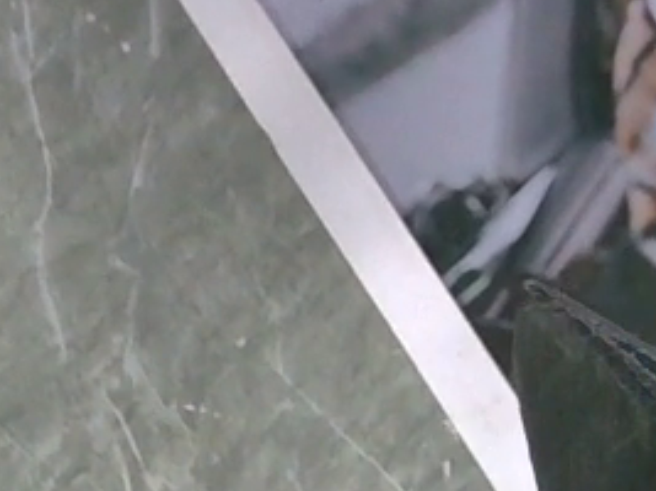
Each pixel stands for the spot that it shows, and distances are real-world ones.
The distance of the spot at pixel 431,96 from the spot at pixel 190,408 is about 5 inches.
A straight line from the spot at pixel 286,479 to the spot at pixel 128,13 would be 6 inches long.
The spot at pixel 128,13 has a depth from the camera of 14 inches.
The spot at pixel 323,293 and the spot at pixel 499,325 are 2 inches apart.
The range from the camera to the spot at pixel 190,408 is 14 inches.
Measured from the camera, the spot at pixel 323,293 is 14 inches away.
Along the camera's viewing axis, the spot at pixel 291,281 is 14 inches out.
